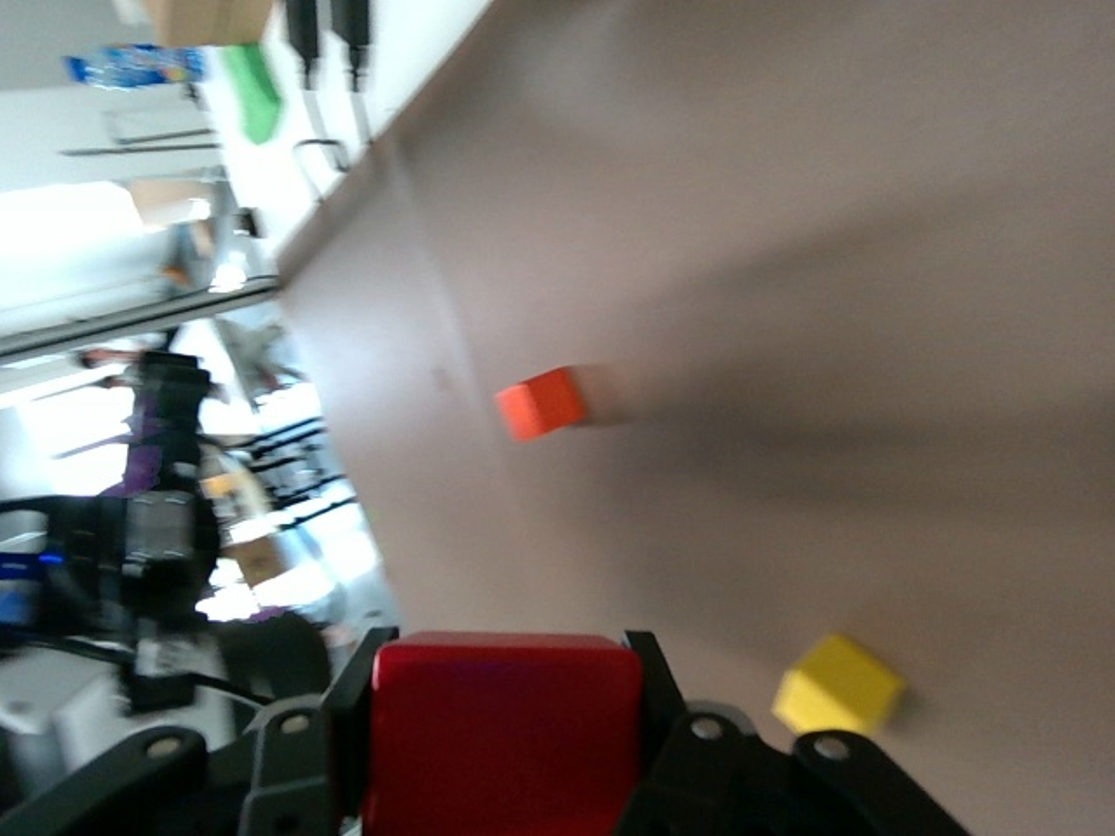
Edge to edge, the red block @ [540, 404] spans 0.05 m.
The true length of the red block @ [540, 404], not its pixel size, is 0.07 m.
